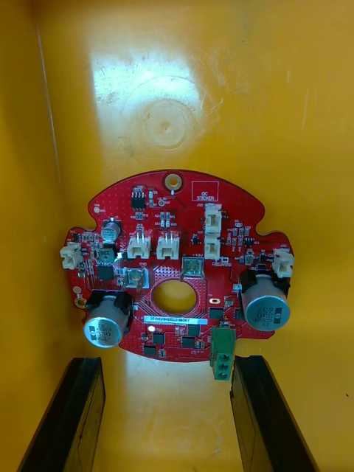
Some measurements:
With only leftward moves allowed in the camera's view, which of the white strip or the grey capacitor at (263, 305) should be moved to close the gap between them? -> the grey capacitor
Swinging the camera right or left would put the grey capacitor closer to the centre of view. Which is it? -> right
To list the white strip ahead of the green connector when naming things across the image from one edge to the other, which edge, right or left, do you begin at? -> left
